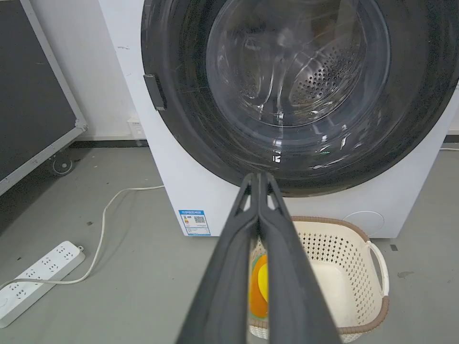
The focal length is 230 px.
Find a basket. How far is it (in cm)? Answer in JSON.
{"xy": [336, 242], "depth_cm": 57.4}
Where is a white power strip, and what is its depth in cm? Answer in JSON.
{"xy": [19, 295], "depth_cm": 57.3}
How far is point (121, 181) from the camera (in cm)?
96.3
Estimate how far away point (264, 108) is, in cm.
47.0
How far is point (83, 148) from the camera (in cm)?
120.7
